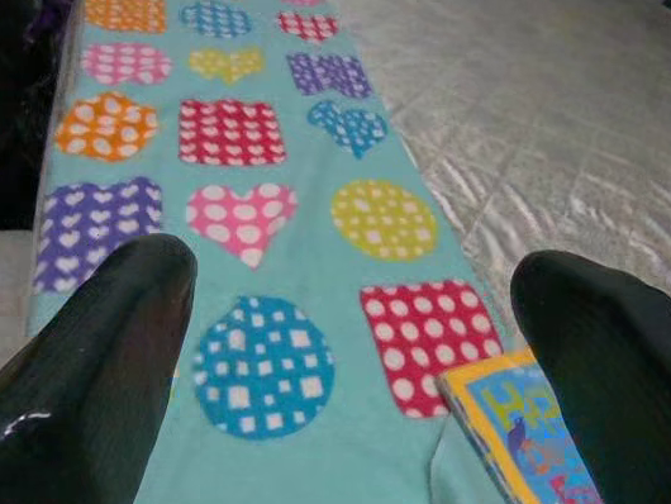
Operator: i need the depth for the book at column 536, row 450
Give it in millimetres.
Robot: 437mm
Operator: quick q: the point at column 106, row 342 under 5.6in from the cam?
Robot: yes
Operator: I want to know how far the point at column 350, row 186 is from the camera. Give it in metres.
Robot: 0.636m
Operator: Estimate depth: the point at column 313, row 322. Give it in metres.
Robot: 0.483m
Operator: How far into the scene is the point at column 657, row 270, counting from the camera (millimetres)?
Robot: 658mm
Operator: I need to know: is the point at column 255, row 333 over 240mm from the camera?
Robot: yes
